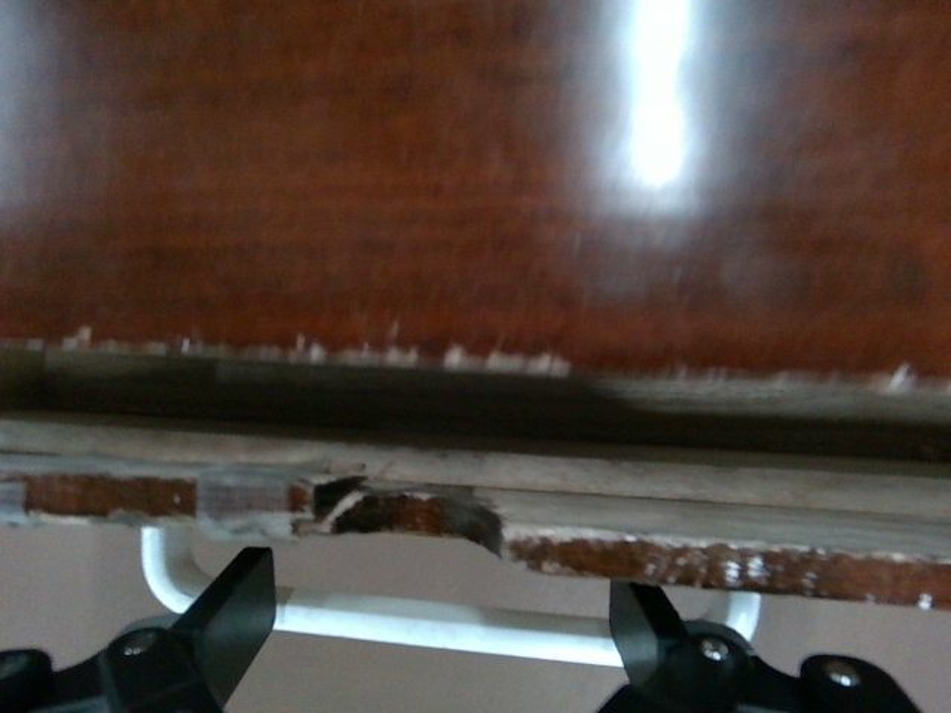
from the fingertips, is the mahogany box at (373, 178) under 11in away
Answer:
yes
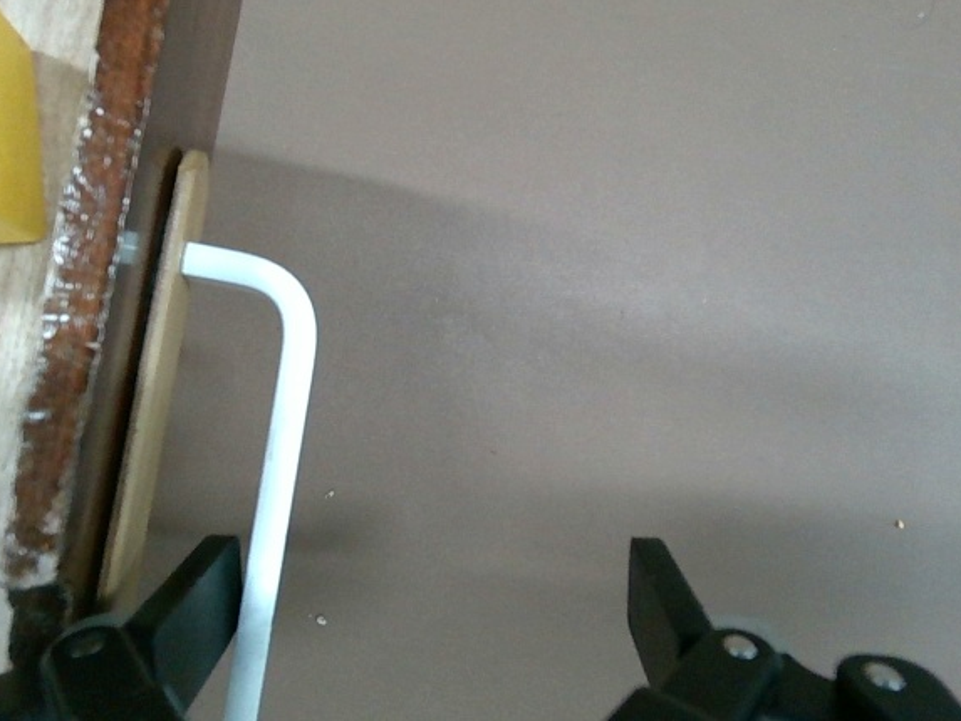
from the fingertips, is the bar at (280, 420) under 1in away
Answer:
no
